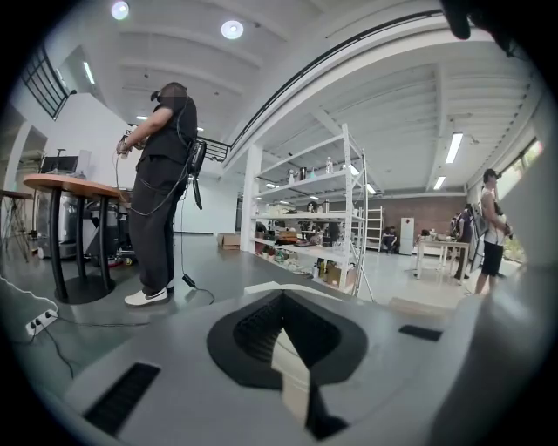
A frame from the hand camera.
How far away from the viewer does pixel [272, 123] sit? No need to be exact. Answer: 7 feet
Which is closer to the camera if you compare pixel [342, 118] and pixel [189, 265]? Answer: Pixel [189, 265]
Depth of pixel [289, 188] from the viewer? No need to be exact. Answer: 6 feet
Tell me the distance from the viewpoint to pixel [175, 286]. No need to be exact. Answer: 3 feet
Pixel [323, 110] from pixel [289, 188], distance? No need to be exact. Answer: 5 feet
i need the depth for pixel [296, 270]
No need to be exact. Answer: 6 feet
